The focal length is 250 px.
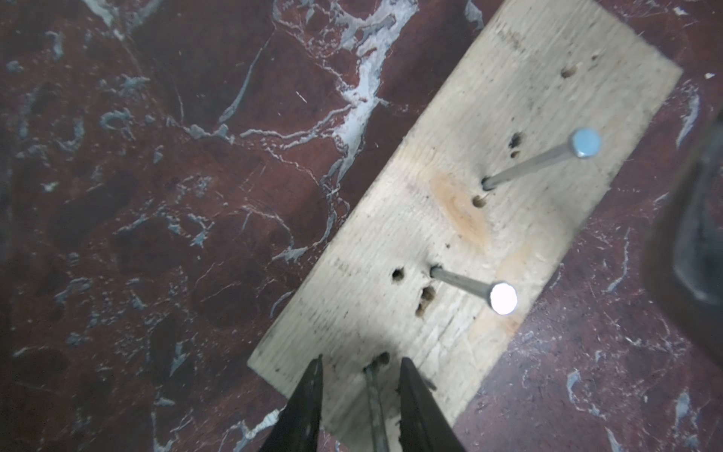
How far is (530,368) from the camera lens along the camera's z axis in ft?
0.460

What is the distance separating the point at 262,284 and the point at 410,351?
0.276 feet

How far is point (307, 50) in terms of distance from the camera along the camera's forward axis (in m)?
0.145

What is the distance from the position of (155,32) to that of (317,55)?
9.2 centimetres

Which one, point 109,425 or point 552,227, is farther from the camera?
point 109,425

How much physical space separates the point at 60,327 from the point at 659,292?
0.331 metres

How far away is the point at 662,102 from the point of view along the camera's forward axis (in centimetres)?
10.8

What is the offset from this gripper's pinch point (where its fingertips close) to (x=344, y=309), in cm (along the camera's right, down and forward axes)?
(-0.7, -1.9, 0.5)

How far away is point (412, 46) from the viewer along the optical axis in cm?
14.7

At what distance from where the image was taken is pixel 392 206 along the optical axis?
4.04 inches

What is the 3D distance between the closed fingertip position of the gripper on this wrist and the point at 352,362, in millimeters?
5

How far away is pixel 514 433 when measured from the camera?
0.138 metres

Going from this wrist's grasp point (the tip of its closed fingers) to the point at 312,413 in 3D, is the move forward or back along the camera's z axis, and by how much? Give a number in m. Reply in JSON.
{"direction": "back", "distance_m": 0.022}

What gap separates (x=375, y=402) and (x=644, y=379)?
0.539ft

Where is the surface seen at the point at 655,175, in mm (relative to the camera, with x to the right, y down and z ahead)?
(173, -27, 148)

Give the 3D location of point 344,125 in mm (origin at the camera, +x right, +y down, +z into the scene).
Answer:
(-9, -53, 144)

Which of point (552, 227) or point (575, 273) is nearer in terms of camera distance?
point (552, 227)

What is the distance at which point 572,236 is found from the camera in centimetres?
10.4

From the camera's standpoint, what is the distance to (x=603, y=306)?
143 millimetres

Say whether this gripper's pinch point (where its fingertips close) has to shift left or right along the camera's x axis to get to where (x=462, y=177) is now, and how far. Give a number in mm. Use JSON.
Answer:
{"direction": "right", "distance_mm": 42}

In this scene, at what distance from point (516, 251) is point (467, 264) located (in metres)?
0.021

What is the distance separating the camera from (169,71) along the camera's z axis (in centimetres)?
14.2

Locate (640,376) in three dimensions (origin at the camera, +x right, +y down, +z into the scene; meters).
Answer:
(0.157, 0.079, 0.142)

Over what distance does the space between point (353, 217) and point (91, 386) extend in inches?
6.46
